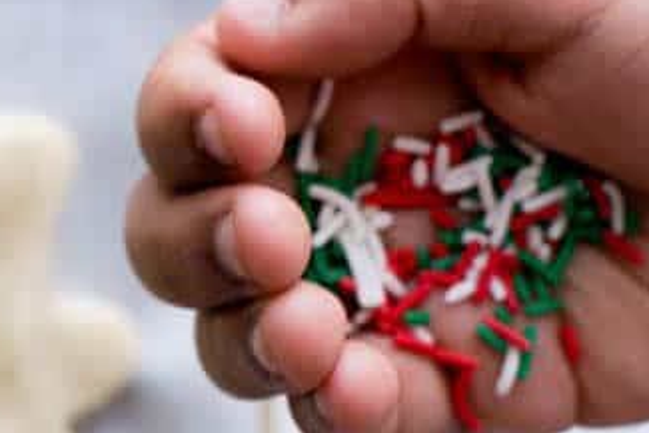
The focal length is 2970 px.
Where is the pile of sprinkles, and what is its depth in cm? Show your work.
Location: (472, 242)
Opposite edges: (300, 194), (644, 262)
Apparent span = √((644 - 300)² + (262 - 194)²) = 351 px
Real span ≈ 4.4 cm
Depth = focal length · real span / apparent span = 2970 · 4.4 / 351 = 37.2 cm
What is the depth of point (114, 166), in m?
0.430
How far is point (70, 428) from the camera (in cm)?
43.3
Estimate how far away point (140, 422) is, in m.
0.434
